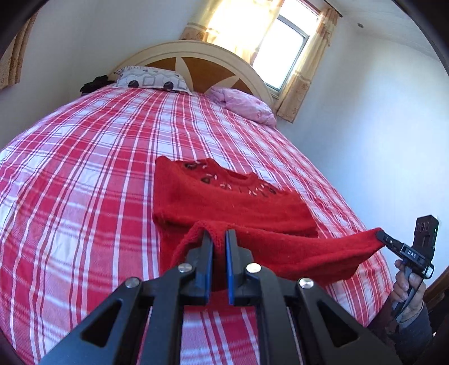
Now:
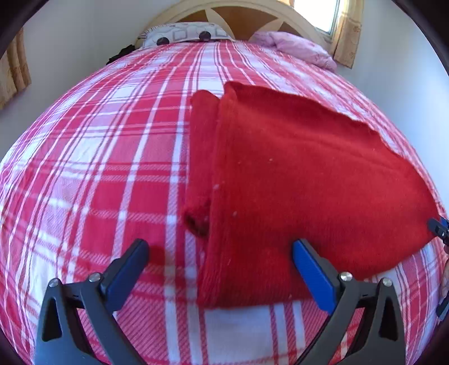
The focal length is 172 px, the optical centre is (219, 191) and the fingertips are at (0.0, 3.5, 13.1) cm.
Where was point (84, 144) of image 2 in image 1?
[87, 173]
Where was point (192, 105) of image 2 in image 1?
[155, 164]
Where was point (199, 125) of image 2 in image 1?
[160, 180]
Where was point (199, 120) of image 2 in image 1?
[159, 174]
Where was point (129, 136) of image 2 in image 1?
[118, 175]
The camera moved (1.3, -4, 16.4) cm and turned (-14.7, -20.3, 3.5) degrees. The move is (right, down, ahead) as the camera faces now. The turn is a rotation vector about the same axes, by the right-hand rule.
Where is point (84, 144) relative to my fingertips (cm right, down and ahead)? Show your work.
Match in image 1: (87, 173)
Lens distortion: significant, but it mostly cancels in the depth
With the camera's turn undone = (87, 173) rotated by (14.7, 20.3, -3.5) degrees = (160, 139)
Shift in x = 160 - 84 = 76 px
Pixels from centre = 160 - 219 = -59 px
Depth = (focal length * move right - pixels from centre * move ahead) / shift = (172 * 1.3 - (-59) * 16.4) / 76 = (223.6 - (-967.6)) / 76 = 1191.2 / 76 = 15.7 cm
Right of the camera ~ -16.7 cm
Down from the camera ~ -5.7 cm
From the fingertips = (right, down, depth) - fingertips = (-16.7, -5.7, 15.7) - (0.0, 3.5, 13.1) = (-16.7, -9.2, 2.6) cm
Between the fingers? no
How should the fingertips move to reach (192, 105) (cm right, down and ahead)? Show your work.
Match in image 1: (155, 164)
Lens distortion: too large to triangulate
Estimated depth ~ 16.9 cm
Right of the camera ~ -2.9 cm
Down from the camera ~ -9.2 cm
From the fingertips = (right, down, depth) - fingertips = (-2.9, -9.2, 16.9) - (0.0, 3.5, 13.1) = (-2.9, -12.7, 3.8) cm
Between the fingers? no
